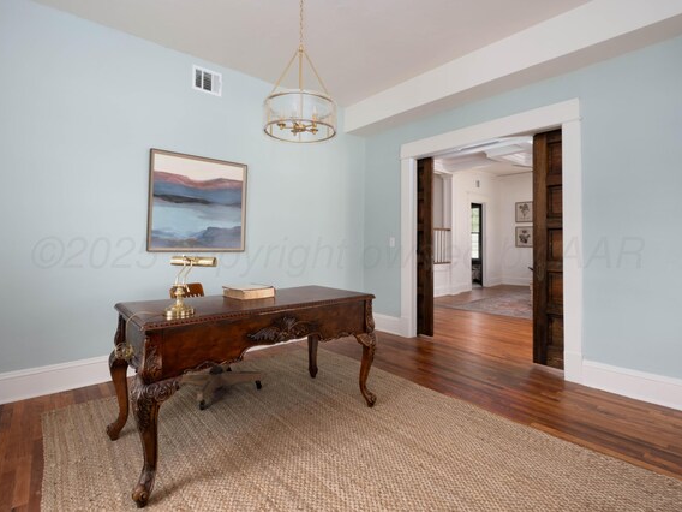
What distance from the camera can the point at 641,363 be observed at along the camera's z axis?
8.58 feet

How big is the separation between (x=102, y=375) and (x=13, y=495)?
4.88 ft

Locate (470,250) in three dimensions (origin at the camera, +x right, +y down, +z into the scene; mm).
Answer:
(3197, -133, 8490)

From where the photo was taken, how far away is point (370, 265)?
4.82 m

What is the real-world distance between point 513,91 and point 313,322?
3020 mm

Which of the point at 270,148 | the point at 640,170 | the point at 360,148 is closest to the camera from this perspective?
the point at 640,170

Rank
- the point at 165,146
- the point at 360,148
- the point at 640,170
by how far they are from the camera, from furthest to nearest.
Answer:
the point at 360,148, the point at 165,146, the point at 640,170

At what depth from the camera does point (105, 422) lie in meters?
2.13

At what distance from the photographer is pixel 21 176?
98.7 inches

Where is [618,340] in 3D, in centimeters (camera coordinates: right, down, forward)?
(220, 67, 272)

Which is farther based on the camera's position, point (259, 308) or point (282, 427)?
point (282, 427)

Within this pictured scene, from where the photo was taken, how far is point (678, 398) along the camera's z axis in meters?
2.43

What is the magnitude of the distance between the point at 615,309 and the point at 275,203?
3382 mm

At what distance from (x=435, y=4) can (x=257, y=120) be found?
6.88 feet

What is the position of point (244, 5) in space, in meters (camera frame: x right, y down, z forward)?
(-0.76, -1.95, 2.65)

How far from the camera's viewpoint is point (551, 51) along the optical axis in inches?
110

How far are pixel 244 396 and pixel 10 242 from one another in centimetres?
206

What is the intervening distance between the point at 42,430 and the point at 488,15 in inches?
169

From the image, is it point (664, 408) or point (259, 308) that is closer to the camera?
point (259, 308)

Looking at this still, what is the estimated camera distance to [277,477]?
1626mm

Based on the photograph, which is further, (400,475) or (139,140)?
(139,140)

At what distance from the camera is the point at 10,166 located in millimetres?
2467

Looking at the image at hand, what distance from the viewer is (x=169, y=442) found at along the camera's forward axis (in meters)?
1.91
